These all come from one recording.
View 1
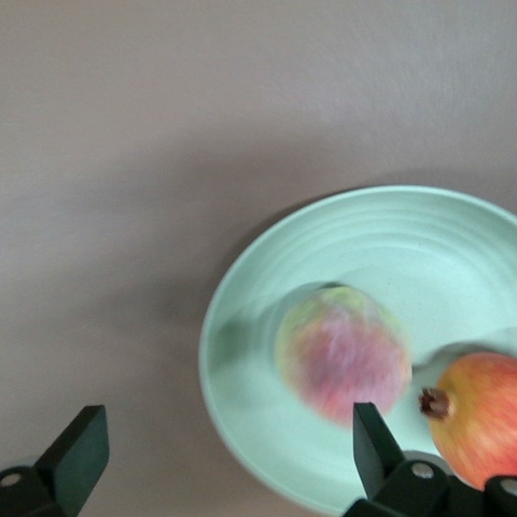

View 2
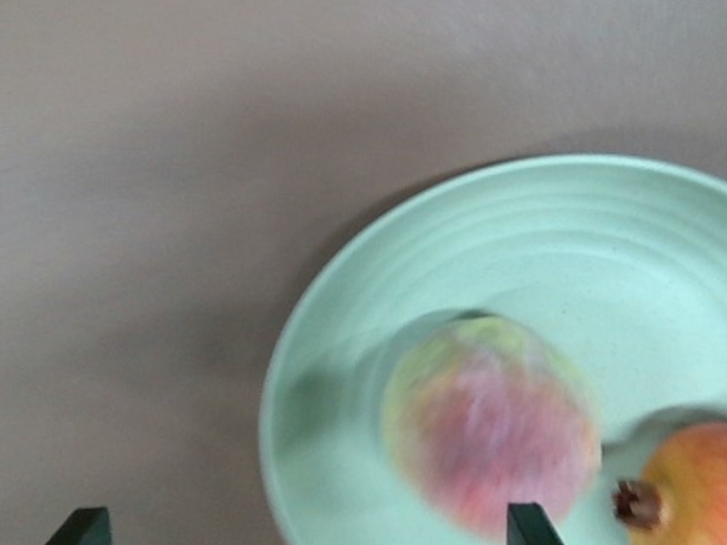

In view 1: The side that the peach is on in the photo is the right.
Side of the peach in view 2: right.
